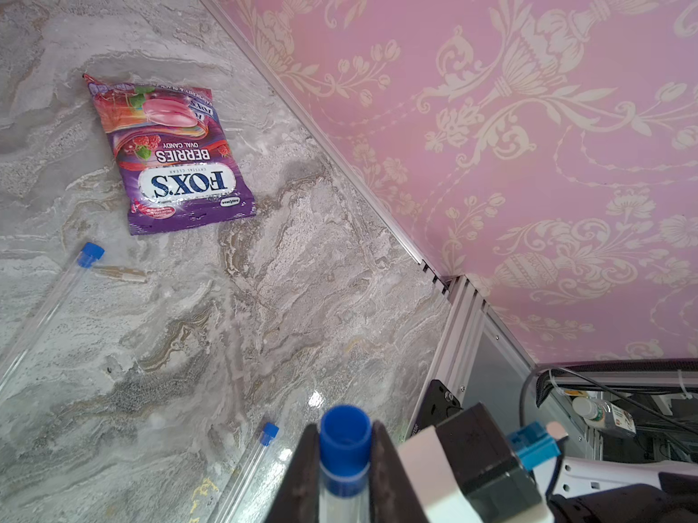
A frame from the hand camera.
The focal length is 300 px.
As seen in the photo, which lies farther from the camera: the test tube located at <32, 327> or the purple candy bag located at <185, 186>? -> The purple candy bag is the more distant one.
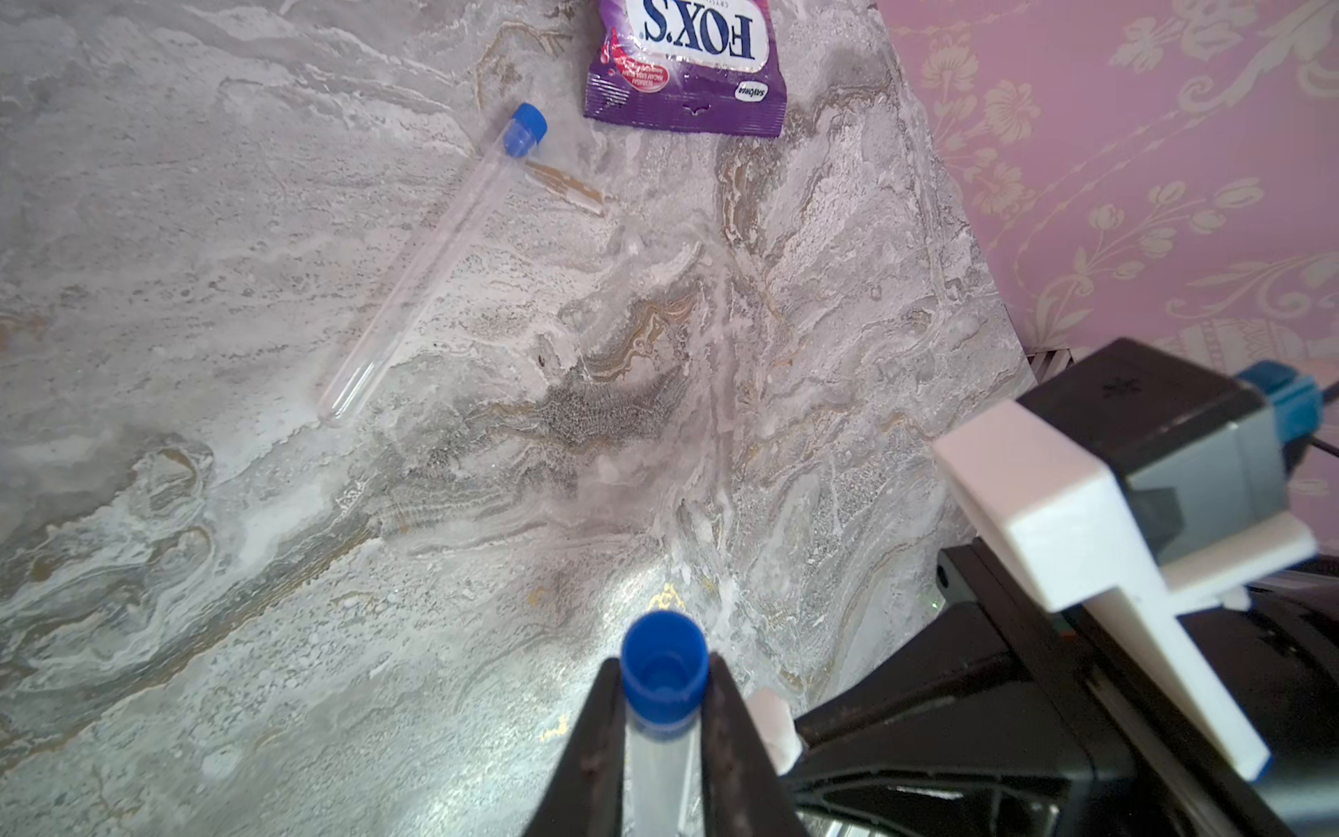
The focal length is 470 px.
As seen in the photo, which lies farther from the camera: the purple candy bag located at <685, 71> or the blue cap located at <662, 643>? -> The purple candy bag is the more distant one.
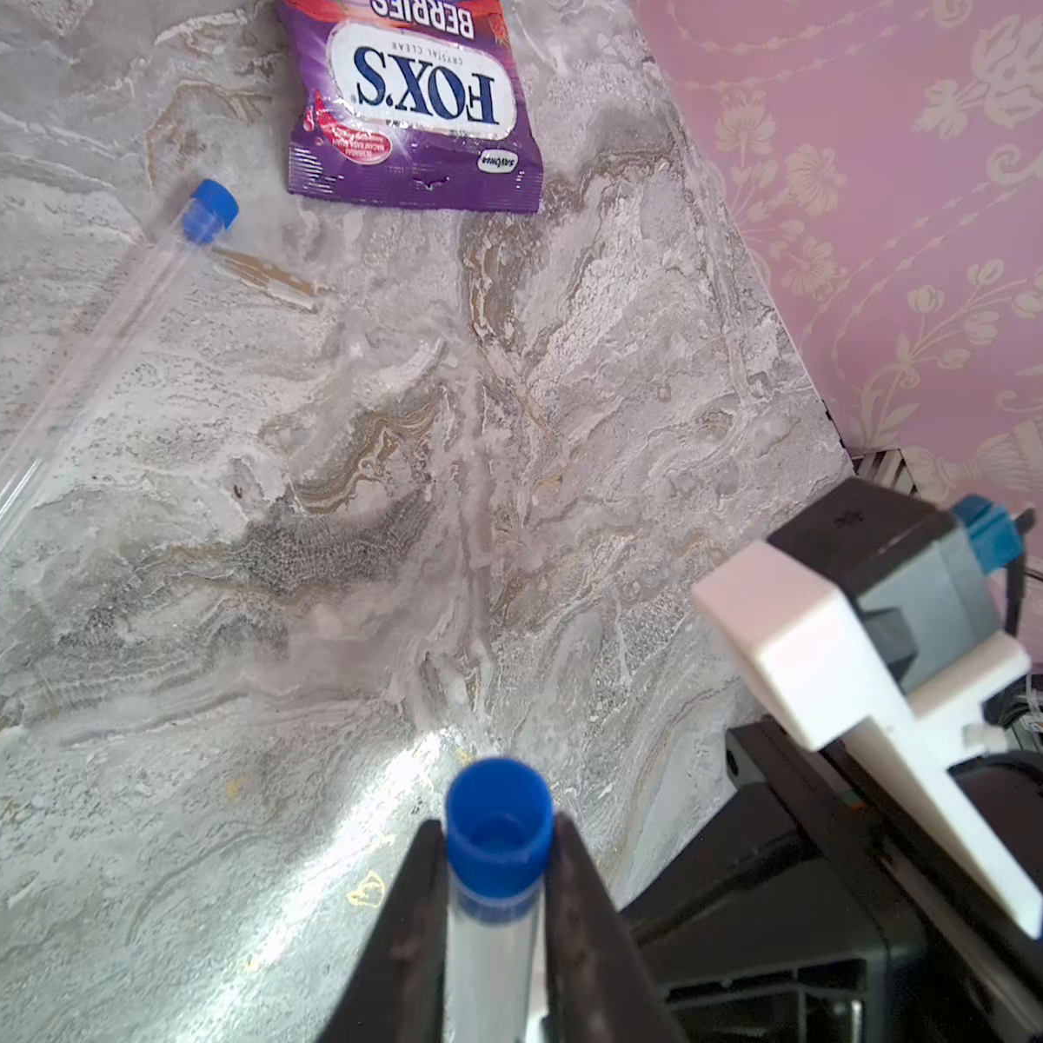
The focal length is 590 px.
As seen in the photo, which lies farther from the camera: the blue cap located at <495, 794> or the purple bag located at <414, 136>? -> The purple bag is the more distant one.
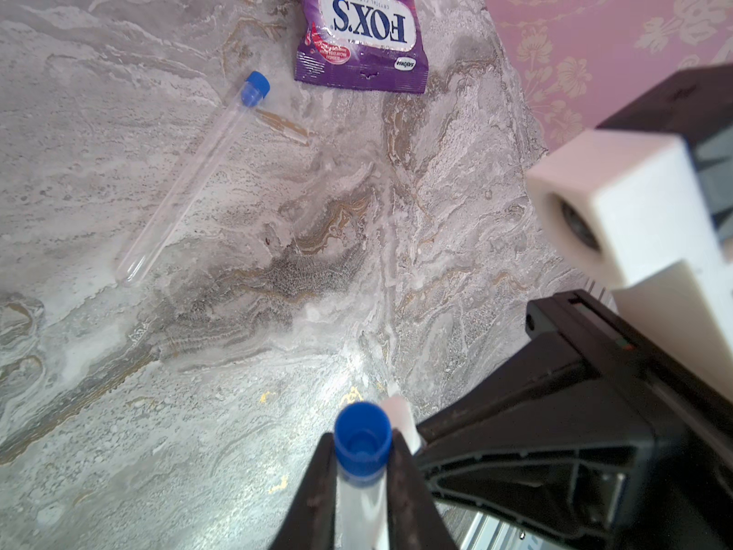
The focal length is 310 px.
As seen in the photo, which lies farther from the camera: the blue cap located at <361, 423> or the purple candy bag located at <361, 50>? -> The purple candy bag is the more distant one.
